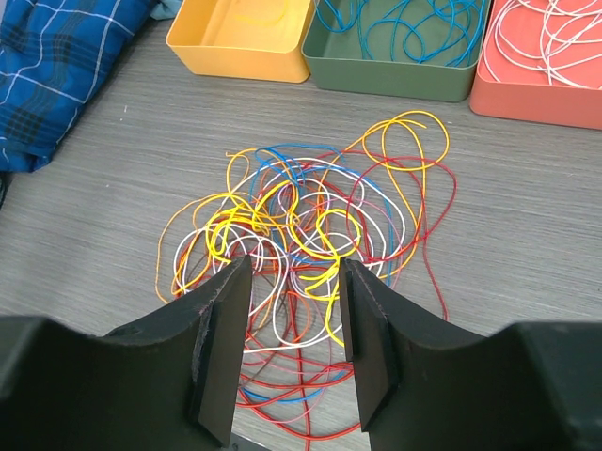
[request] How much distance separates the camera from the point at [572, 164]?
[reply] It's about 35.0 centimeters away.
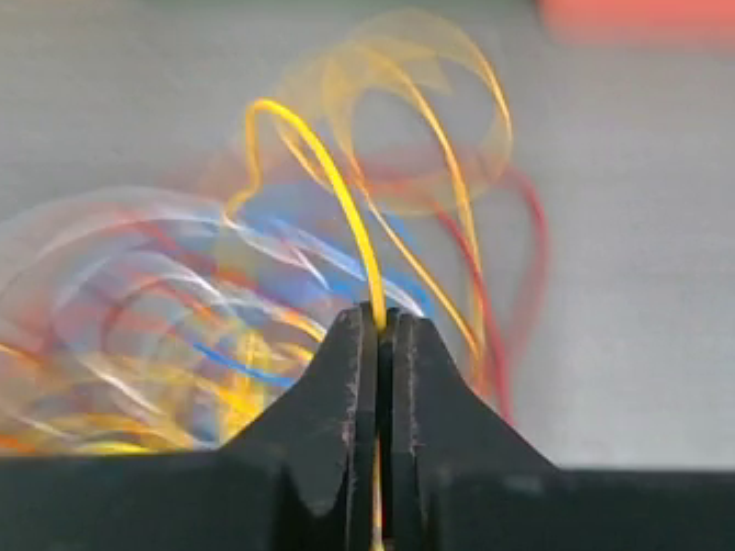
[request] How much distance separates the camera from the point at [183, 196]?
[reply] It's about 36.5 centimeters away.
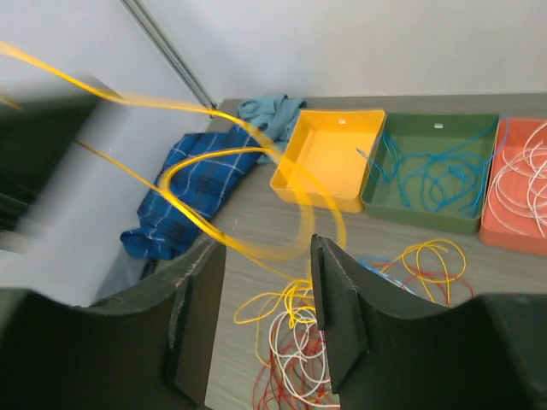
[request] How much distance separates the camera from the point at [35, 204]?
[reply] It's about 19.4 centimeters away.
